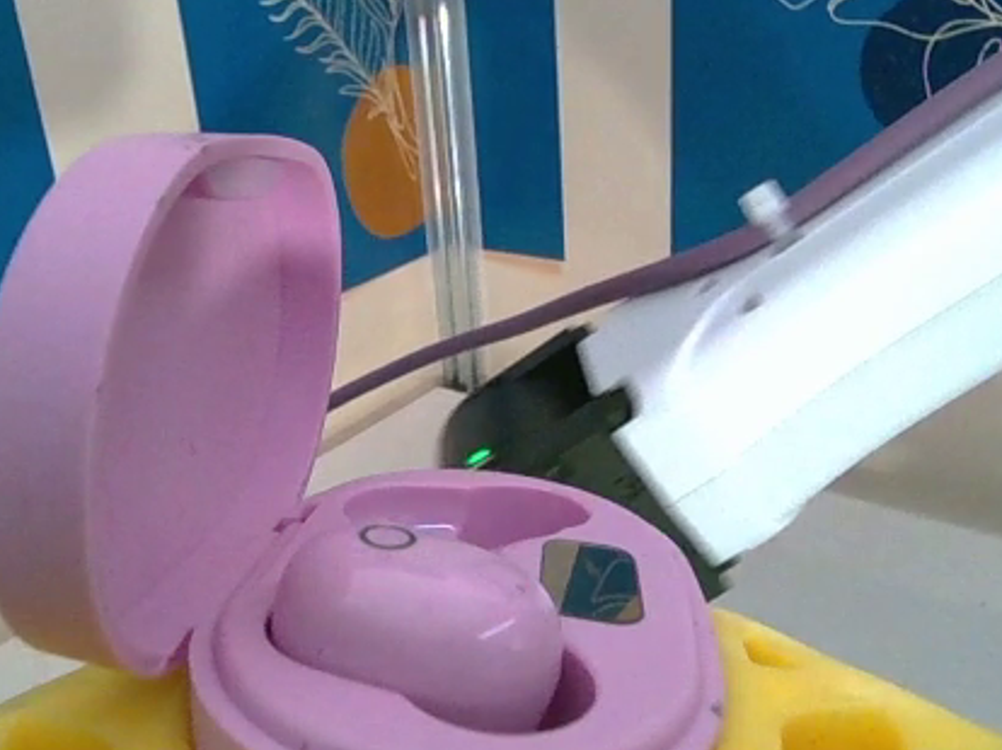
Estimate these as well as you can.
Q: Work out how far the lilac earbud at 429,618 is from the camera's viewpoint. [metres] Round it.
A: 0.06 m
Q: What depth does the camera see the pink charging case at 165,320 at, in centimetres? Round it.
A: 8 cm
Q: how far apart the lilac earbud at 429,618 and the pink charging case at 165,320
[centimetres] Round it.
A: 3 cm
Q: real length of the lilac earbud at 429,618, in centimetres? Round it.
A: 2 cm
